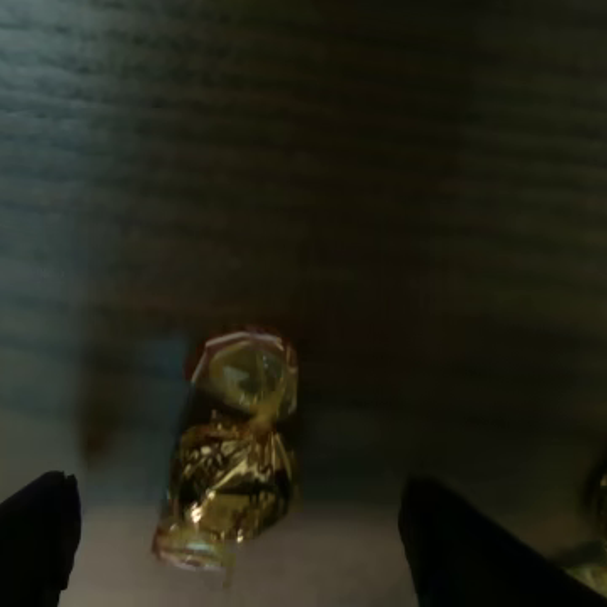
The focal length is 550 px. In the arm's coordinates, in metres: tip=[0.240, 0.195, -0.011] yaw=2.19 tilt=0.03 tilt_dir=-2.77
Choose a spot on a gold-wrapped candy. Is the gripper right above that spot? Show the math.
Gold-wrapped candy: at (233, 489)
Going straight down, the gripper lands at: (248, 478)
Error right in the image ≈ -0.002 m
Error up in the image ≈ 0.004 m
Image right, in the arm's axes = (cos(yaw), sin(yaw)) = (cos(2.19), sin(2.19)) = (-0.580, 0.814)
Image up, in the arm's axes = (-sin(yaw), cos(yaw)) = (-0.814, -0.580)
Move = error right × image right + error up × image up = -0.002 × (-0.580, 0.814) + 0.004 × (-0.814, -0.580) = (-0.002, -0.004) m
Target = tip + move = (0.240, 0.195) + (-0.002, -0.004) = (0.238, 0.191) m
Length of the move = √((-0.002)² + (-0.004)²) = 0.004 m
Lined up (within 0.02 m)? 0.004 < 0.02, so yes
